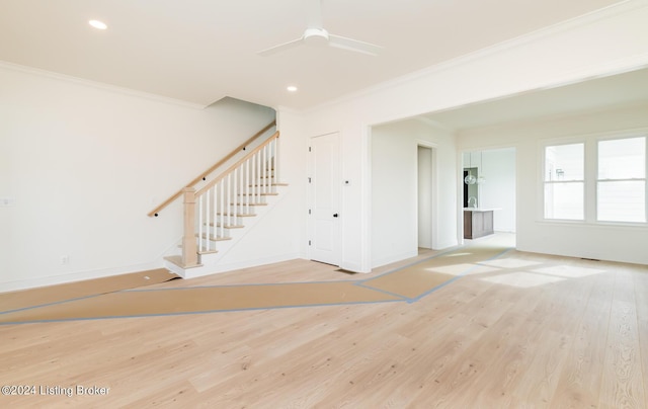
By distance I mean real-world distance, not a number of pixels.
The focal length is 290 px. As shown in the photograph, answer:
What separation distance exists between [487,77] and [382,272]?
304 centimetres

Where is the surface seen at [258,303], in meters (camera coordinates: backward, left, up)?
(-3.41, 0.76, -1.15)

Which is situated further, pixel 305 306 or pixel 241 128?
pixel 241 128

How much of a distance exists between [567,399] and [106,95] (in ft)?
20.4

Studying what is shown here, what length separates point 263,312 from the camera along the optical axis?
3.14 meters

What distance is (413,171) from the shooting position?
6.06 meters

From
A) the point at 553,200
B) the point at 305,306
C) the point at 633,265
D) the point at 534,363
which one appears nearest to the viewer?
the point at 534,363

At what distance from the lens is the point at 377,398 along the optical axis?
1.81 meters

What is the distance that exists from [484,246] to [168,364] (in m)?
7.07

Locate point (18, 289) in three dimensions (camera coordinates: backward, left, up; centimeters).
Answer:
(-381, 398, -110)

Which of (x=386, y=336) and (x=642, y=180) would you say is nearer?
(x=386, y=336)

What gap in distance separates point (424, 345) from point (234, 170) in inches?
156

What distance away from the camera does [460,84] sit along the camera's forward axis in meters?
3.59

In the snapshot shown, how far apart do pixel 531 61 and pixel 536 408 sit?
318cm

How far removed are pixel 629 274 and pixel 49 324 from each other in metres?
7.57

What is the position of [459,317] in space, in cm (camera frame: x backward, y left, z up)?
(-300, -139, -116)

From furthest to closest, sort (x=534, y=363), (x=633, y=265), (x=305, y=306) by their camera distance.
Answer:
(x=633, y=265), (x=305, y=306), (x=534, y=363)

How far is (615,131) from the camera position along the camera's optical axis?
5492 mm

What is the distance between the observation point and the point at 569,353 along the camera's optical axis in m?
2.31

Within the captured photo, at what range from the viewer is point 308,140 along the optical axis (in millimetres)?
5785

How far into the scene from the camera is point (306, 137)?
5.84m

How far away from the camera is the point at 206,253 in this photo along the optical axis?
179 inches

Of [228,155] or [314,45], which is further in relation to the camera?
[228,155]
